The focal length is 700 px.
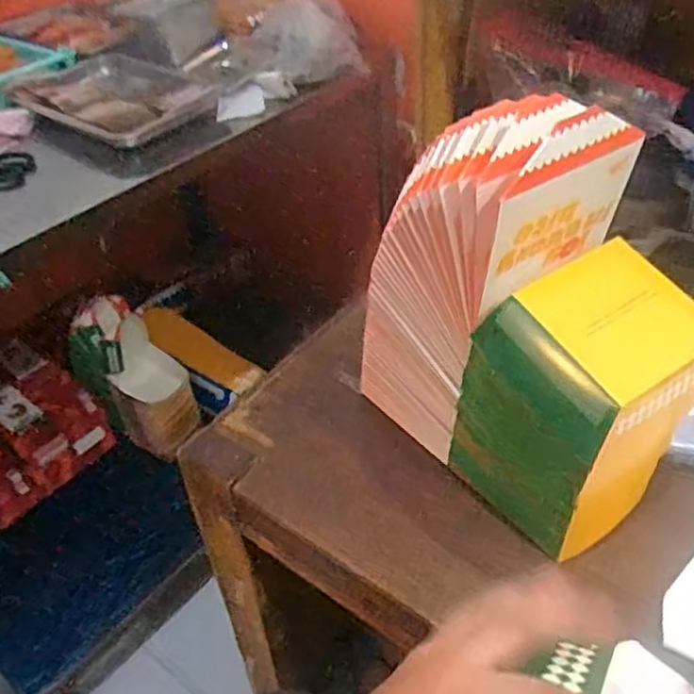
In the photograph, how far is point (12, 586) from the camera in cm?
124.5

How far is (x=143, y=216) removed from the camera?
1210 mm

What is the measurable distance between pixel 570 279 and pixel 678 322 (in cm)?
6.4

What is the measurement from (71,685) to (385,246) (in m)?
1.014

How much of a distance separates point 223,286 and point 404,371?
3.027ft

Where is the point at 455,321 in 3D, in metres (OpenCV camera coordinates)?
(0.071, -0.017, 0.459)

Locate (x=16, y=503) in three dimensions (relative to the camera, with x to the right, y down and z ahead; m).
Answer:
(-0.597, 0.282, 1.267)

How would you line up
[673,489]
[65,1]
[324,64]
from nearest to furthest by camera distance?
[673,489], [324,64], [65,1]

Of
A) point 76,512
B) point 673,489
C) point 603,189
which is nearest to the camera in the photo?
point 603,189

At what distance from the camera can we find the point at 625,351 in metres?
0.388

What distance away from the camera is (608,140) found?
0.381 m

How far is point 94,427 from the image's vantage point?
4.261ft

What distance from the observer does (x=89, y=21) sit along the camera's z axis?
1126 millimetres

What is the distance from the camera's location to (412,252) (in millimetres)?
467

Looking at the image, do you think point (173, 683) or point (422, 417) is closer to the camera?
point (422, 417)

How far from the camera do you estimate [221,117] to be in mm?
938

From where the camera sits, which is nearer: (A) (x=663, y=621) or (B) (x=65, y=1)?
(A) (x=663, y=621)

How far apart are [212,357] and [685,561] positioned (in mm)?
1038

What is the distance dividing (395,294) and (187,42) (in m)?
0.707

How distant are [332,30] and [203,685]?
3.621 feet

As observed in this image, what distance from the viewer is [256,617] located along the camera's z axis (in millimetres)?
689

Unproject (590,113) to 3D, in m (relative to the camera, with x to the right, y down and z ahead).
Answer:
(0.127, -0.122, 0.367)

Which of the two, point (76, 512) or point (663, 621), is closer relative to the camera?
point (663, 621)
